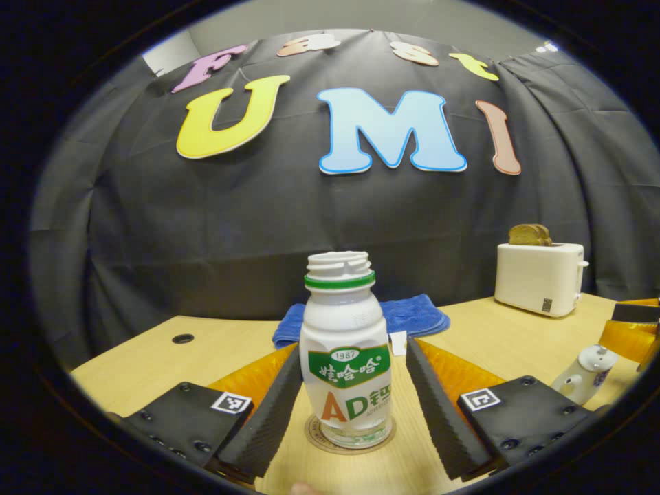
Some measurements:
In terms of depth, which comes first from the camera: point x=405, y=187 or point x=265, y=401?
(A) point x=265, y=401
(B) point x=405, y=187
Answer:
A
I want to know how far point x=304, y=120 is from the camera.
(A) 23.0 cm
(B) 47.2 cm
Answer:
B
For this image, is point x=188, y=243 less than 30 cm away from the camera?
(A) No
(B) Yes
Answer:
A
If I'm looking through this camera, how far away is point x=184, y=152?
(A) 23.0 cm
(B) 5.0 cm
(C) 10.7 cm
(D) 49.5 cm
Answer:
D
